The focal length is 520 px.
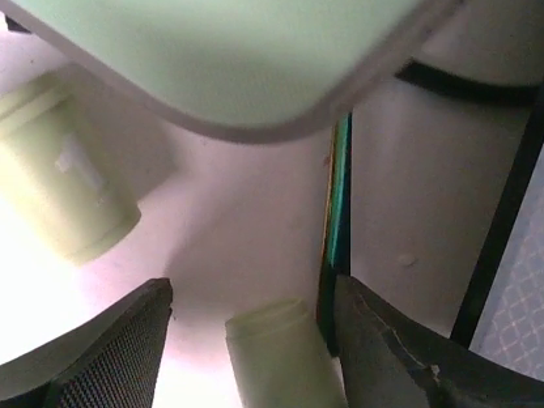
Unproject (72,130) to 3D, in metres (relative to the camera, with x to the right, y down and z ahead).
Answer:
(-0.042, -0.016, 0.108)

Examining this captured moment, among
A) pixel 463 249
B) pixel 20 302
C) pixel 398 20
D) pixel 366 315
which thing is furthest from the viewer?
pixel 463 249

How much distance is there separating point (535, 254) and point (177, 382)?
0.099 meters

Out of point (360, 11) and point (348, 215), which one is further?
point (348, 215)

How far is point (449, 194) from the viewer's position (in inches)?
6.13

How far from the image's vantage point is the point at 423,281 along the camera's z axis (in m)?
0.157

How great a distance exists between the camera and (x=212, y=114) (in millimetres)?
85

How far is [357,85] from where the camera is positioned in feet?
0.240

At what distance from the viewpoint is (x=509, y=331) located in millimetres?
112

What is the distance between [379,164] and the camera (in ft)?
0.493

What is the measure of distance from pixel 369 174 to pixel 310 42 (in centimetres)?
8.4

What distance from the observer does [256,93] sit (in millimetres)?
79

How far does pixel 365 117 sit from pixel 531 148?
0.045 meters

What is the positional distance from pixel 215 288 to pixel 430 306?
6.7 centimetres

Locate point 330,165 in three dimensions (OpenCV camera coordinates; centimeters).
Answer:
(1.6, -1.1, 14.7)

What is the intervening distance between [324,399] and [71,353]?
0.065 m

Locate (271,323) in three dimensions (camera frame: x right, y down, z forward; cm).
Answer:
(0.0, 3.0, 12.6)

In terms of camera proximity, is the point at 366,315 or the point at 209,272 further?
the point at 209,272

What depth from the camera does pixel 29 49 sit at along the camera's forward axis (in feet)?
0.421

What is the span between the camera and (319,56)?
71mm

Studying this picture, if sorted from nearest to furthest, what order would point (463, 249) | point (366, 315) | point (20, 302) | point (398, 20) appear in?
point (398, 20), point (366, 315), point (20, 302), point (463, 249)

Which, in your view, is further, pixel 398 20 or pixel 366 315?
pixel 366 315

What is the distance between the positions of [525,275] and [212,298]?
0.080 metres
